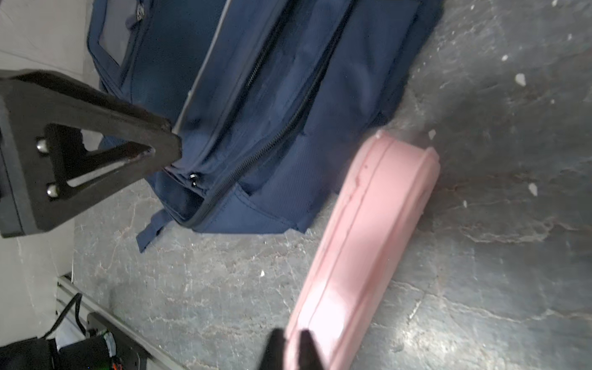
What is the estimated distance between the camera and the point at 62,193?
13.9 cm

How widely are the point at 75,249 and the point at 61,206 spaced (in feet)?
1.798

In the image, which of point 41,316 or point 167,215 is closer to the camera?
point 167,215

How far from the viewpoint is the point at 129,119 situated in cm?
15.2

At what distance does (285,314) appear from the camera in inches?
9.78

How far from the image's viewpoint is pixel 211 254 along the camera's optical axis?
0.311 metres

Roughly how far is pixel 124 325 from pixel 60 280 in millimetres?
313

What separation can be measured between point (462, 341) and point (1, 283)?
796mm

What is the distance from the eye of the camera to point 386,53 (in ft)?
0.524

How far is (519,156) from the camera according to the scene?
15.6 centimetres

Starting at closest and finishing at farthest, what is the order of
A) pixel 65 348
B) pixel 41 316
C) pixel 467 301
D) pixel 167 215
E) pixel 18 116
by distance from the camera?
pixel 18 116
pixel 467 301
pixel 167 215
pixel 65 348
pixel 41 316

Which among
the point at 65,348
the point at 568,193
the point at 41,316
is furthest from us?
the point at 41,316

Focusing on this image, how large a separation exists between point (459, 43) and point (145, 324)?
0.458m

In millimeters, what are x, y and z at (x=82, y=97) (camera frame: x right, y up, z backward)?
(-117, 45, -154)

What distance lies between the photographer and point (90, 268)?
51.6cm

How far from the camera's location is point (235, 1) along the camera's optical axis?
0.201m

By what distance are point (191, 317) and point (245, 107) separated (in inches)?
9.59

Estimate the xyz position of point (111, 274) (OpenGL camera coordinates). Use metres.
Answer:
(-0.298, -0.134, -0.460)

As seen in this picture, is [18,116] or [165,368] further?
[165,368]

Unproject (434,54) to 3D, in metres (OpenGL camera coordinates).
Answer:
(0.089, 0.079, -0.182)

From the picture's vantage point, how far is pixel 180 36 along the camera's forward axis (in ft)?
0.818

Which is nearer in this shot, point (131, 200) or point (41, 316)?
point (131, 200)
